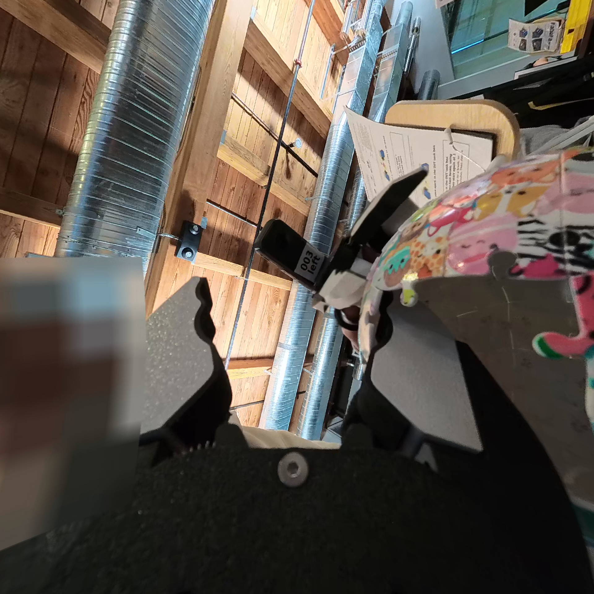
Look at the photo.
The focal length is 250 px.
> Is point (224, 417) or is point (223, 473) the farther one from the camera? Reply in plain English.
Point (224, 417) is the farther one.
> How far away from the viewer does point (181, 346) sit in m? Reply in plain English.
It's roughly 0.08 m from the lens.
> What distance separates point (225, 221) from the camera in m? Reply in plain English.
Depth: 2.99 m.
